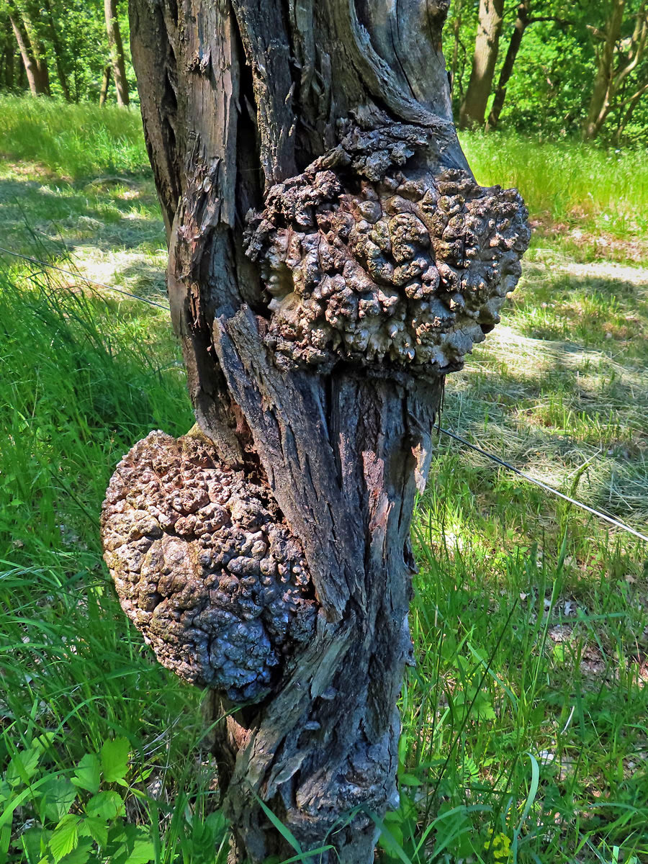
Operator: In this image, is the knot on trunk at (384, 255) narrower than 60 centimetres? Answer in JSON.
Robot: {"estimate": true}
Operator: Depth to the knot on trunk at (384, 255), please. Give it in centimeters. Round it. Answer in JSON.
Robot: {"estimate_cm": 62}
